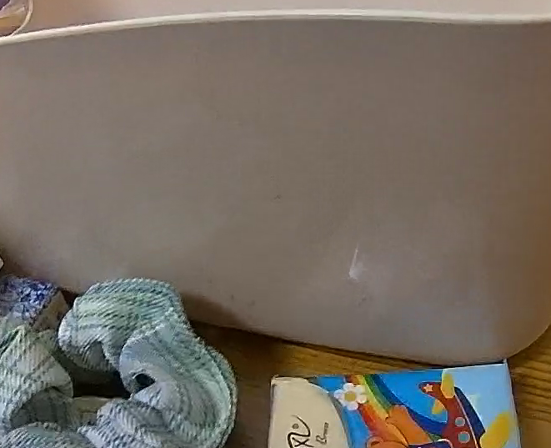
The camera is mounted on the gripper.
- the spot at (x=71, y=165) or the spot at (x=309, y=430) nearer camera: The spot at (x=309, y=430)
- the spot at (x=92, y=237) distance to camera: 17.9 centimetres
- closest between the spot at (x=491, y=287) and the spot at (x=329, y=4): The spot at (x=491, y=287)
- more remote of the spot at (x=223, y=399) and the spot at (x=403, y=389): The spot at (x=223, y=399)
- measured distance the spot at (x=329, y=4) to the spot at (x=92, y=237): 19.2 centimetres
